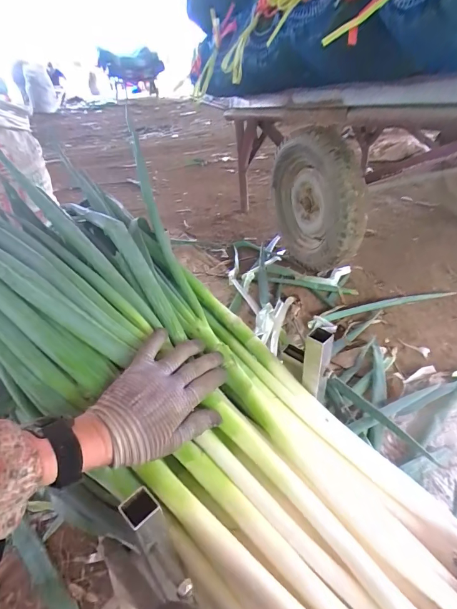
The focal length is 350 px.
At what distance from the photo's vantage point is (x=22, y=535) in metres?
0.656

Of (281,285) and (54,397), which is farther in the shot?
(281,285)

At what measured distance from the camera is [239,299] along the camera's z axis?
119.6 cm

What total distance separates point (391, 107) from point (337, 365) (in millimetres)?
679

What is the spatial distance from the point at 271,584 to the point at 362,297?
0.981 m

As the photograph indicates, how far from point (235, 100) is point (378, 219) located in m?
0.911

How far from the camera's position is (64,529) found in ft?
2.214

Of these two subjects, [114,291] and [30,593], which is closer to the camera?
[114,291]

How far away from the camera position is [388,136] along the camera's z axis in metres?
2.349

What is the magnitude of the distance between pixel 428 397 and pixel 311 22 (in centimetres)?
89.2

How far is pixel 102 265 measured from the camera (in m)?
0.525

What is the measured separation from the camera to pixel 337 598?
32.1cm

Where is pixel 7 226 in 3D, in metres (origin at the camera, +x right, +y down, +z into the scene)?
(-0.339, -0.120, 0.544)

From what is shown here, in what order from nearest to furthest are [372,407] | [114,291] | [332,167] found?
[114,291] < [372,407] < [332,167]

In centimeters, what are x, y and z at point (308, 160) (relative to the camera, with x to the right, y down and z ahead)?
(27.4, -49.5, 122.1)

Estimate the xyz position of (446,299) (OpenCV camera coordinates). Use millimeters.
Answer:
(697, -15, 1137)

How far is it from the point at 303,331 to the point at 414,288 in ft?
1.344

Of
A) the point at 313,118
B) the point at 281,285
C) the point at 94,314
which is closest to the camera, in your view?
the point at 94,314

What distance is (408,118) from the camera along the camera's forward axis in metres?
0.938

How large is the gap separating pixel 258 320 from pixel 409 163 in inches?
24.23

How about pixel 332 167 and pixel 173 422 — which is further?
pixel 332 167

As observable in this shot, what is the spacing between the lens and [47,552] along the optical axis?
641 millimetres

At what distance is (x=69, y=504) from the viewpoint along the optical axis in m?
0.475
